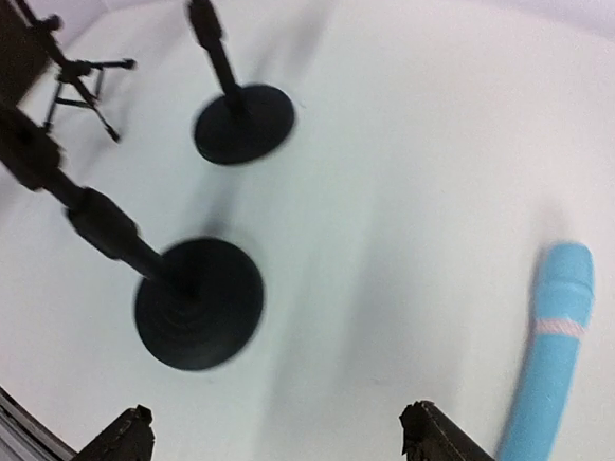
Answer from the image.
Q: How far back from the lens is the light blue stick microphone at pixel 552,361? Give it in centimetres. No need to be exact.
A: 18
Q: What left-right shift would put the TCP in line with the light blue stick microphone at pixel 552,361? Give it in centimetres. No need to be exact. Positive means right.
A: +18
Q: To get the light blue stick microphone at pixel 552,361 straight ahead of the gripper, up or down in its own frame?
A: down
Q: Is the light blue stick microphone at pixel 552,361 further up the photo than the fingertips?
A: yes
